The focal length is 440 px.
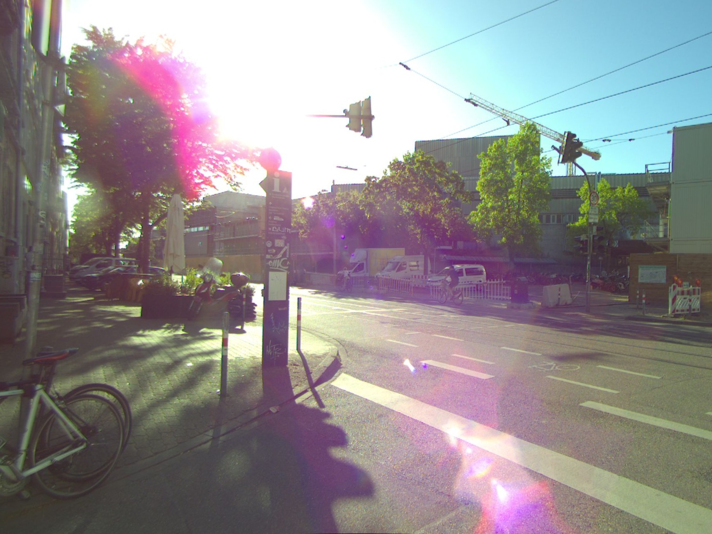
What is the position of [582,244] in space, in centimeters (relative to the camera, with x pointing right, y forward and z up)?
(970, 1860, 91)

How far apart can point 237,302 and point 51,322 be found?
4.75 meters

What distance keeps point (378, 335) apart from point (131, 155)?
1634 centimetres

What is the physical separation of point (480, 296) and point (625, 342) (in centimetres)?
1603

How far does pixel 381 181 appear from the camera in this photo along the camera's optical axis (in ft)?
111

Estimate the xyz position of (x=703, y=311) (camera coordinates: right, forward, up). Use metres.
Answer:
(13.49, 16.77, -1.65)

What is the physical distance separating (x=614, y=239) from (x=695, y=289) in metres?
42.3

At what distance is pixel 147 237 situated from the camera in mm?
21766

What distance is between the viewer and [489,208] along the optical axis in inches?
1748

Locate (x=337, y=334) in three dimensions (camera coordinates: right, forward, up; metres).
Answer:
(-0.42, 10.20, -1.52)

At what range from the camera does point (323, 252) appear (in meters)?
53.3

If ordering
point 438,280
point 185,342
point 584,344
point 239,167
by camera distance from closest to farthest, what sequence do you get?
1. point 185,342
2. point 584,344
3. point 239,167
4. point 438,280

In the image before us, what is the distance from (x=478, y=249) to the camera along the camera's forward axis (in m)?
59.6

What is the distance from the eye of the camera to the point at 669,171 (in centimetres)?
2250

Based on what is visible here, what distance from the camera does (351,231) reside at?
49546mm

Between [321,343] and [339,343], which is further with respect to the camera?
[339,343]

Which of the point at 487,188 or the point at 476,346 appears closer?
the point at 476,346

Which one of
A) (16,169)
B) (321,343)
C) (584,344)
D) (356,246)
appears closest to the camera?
(321,343)

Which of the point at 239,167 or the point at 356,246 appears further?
the point at 356,246

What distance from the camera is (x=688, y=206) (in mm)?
21983

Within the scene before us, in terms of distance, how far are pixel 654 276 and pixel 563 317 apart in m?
11.0

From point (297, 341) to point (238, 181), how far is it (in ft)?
59.2

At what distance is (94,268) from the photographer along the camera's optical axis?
96.9 feet
